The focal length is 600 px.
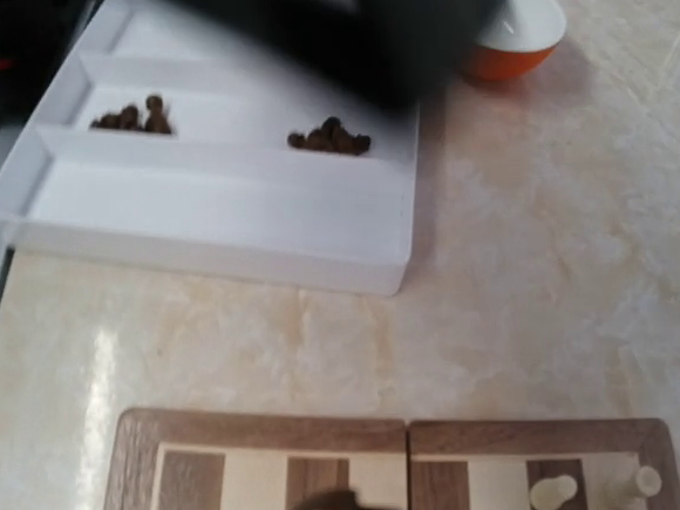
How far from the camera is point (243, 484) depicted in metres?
0.27

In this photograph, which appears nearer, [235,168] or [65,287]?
[65,287]

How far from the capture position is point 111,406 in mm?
312

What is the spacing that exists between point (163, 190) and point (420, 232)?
17.4 centimetres

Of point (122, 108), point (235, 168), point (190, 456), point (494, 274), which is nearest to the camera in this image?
point (190, 456)

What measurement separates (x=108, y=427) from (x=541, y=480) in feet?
0.74

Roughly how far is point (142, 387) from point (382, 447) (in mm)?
137

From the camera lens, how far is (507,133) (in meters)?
0.44

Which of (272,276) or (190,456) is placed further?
(272,276)

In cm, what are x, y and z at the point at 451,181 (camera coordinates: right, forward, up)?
(7.8, 41.4, 5.2)

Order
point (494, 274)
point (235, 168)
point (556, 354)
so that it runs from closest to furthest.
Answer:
point (556, 354)
point (494, 274)
point (235, 168)

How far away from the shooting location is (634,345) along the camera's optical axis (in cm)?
34.7

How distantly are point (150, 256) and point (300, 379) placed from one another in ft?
0.39

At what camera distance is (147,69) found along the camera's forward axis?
43.7cm

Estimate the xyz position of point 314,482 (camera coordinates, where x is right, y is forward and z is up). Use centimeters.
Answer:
(-1.2, 27.1, -10.7)

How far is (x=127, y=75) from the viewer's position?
44.3 centimetres

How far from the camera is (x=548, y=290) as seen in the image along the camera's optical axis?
14.45 inches

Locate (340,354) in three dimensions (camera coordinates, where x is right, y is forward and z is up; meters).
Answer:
(0.000, 0.337, -0.056)

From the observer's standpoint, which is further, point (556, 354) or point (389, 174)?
point (389, 174)

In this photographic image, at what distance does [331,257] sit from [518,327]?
0.401ft

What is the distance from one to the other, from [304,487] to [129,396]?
11.4 centimetres

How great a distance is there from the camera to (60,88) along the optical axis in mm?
409

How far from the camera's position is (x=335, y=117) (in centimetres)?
42.2
